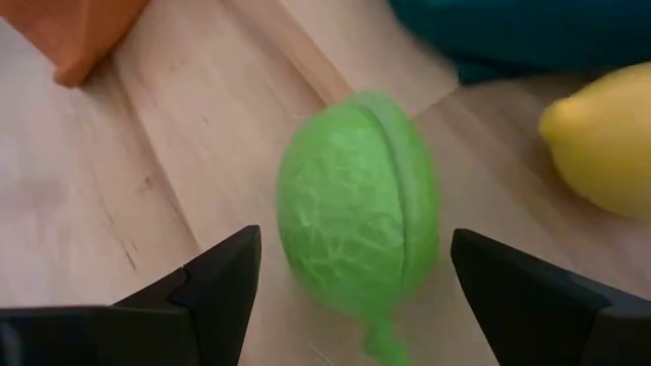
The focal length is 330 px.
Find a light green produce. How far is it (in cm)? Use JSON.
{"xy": [355, 234], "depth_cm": 9.0}
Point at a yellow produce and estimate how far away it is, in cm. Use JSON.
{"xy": [600, 132], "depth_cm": 8.7}
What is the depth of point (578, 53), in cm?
10.2
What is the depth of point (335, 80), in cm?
14.8
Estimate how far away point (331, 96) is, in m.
0.147
